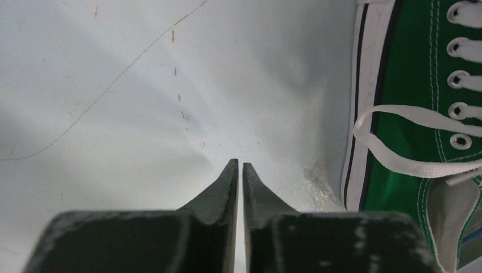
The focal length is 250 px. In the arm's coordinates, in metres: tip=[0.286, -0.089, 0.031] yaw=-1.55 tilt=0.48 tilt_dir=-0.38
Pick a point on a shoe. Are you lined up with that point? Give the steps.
Shoe: pixel (406, 136)
Going straight down, the gripper lands at: (231, 146)
Error right in the image ≈ 0.107 m
Error up in the image ≈ 0.014 m
Image right, in the arm's axes = (cos(yaw), sin(yaw)) = (cos(-1.55), sin(-1.55)) = (0.021, -1.000)
Image up, in the arm's axes = (-sin(yaw), cos(yaw)) = (1.000, 0.021)
Move = error right × image right + error up × image up = 0.107 × (0.021, -1.000) + 0.014 × (1.000, 0.021) = (0.016, -0.107) m
New position = tip + move = (0.286, -0.089) + (0.016, -0.107) = (0.302, -0.196) m
Length of the move = √(0.016² + (-0.107)²) = 0.108 m
Lined up (within 0.02 m)? 0.108 ≥ 0.02, so no
